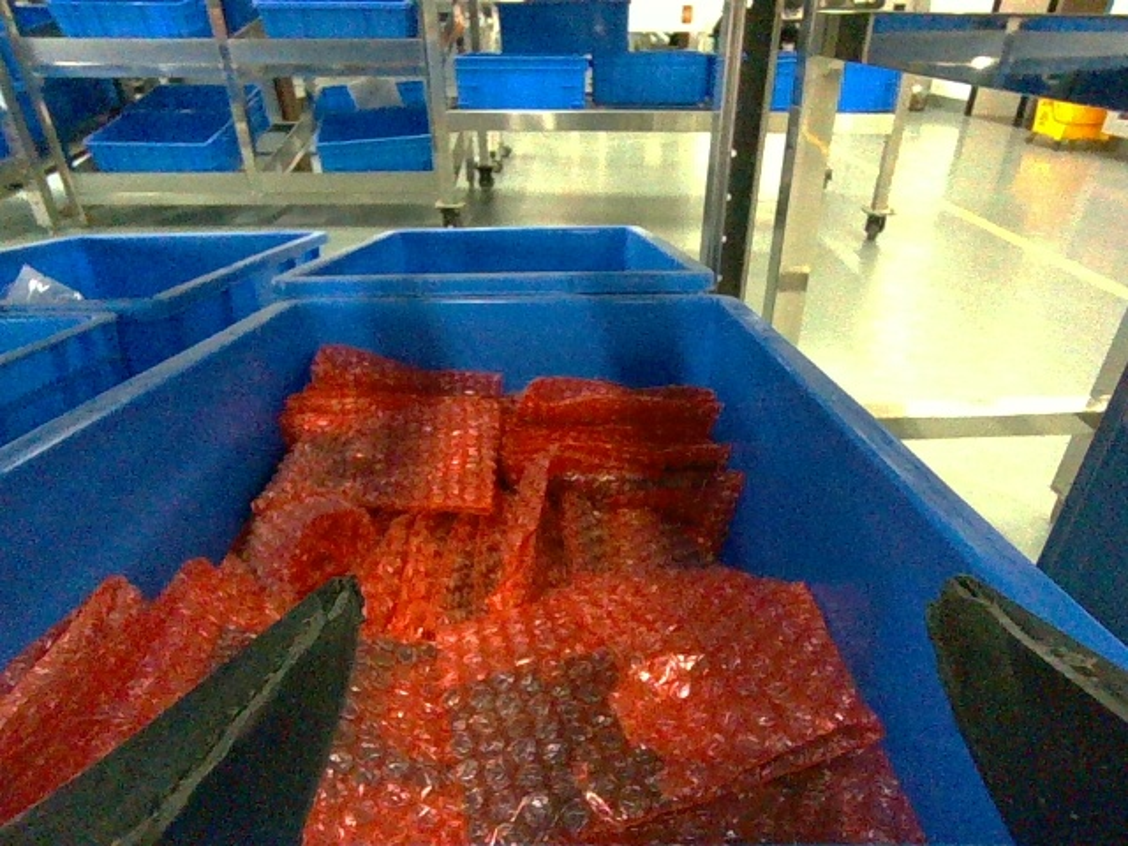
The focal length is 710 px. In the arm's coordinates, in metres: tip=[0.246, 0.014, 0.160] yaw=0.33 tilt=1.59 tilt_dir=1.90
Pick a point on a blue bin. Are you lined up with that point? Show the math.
Blue bin: pixel (846, 478)
Where the gripper would land, going straight down: below the image
Error right in the image ≈ 0.098 m
Error up in the image ≈ 0.167 m
Image right, in the arm's axes = (cos(yaw), sin(yaw)) = (cos(0.33), sin(0.33)) = (0.946, 0.324)
Image up, in the arm's axes = (-sin(yaw), cos(yaw)) = (-0.324, 0.946)
Move = error right × image right + error up × image up = 0.098 × (0.946, 0.324) + 0.167 × (-0.324, 0.946) = (0.039, 0.190) m
Goal = tip + move = (0.246, 0.014) + (0.039, 0.190) = (0.285, 0.204) m
Distance to move = √(0.039² + 0.190²) = 0.194 m
Lined up (within 0.02 m)? 0.194 ≥ 0.02, so no
